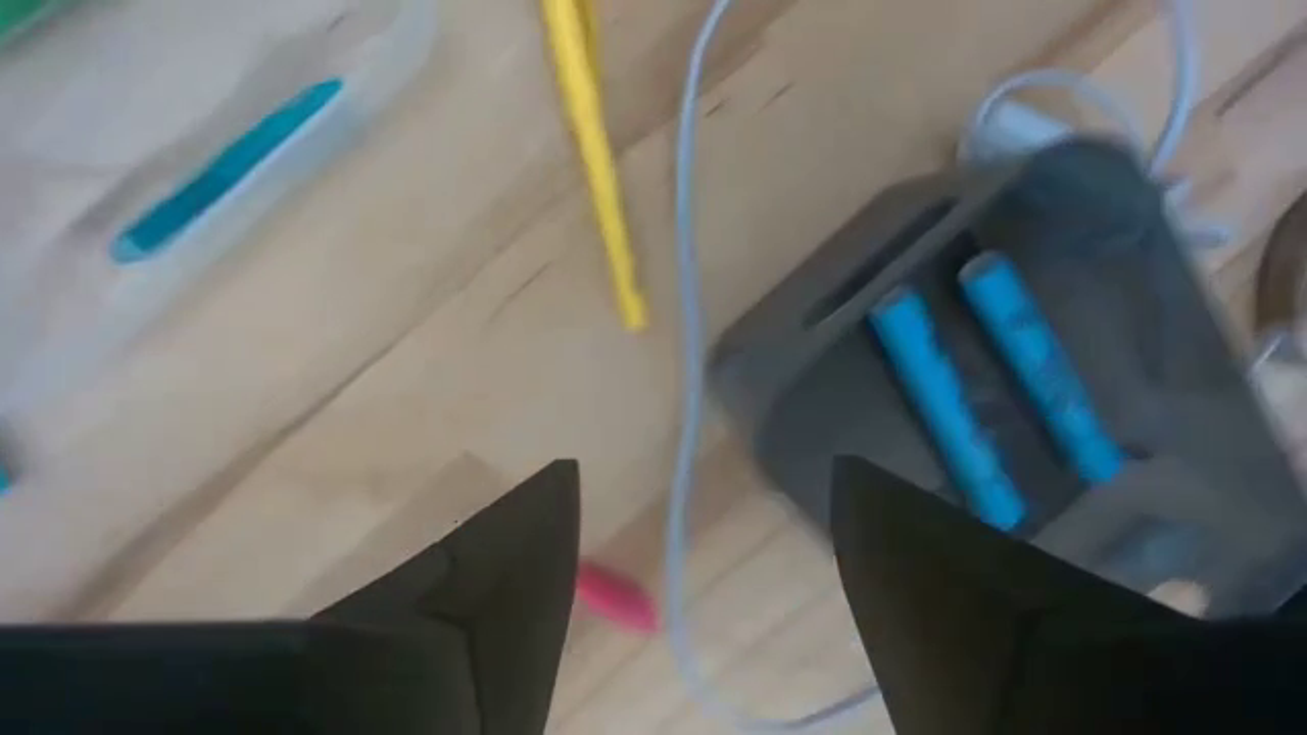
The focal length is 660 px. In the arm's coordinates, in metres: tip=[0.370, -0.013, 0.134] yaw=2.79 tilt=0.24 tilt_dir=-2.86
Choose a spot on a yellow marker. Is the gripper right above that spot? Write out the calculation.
Yellow marker: at (587, 113)
Where the gripper would land: (601, 339)
Gap right in the picture ≈ -0.005 m
Gap up in the picture ≈ 0.079 m
Picture right, in the arm's axes = (cos(yaw), sin(yaw)) = (cos(2.79), sin(2.79)) = (-0.939, 0.344)
Picture up, in the arm's axes = (-sin(yaw), cos(yaw)) = (-0.344, -0.939)
Move = gap right × picture right + gap up × picture up = -0.005 × (-0.939, 0.344) + 0.079 × (-0.344, -0.939) = (-0.022, -0.076) m
New position = tip + move = (0.370, -0.013) + (-0.022, -0.076) = (0.348, -0.089) m
Length of the move = √((-0.022)² + (-0.076)²) = 0.079 m
Lined up (within 0.02 m)? 0.079 ≥ 0.02, so no
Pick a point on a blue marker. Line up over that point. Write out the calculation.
Blue marker: at (1005, 307)
Where the gripper would land: (601, 339)
Gap right in the picture ≈ 0.155 m
Gap up in the picture ≈ 0.011 m
Picture right, in the arm's axes = (cos(yaw), sin(yaw)) = (cos(2.79), sin(2.79)) = (-0.939, 0.344)
Picture up, in the arm's axes = (-sin(yaw), cos(yaw)) = (-0.344, -0.939)
Move = gap right × picture right + gap up × picture up = 0.155 × (-0.939, 0.344) + 0.011 × (-0.344, -0.939) = (-0.149, 0.043) m
New position = tip + move = (0.370, -0.013) + (-0.149, 0.043) = (0.221, 0.030) m
Length of the move = √((-0.149)² + 0.043²) = 0.155 m
Lined up before moving (within 0.02 m)? 0.155 ≥ 0.02, so no
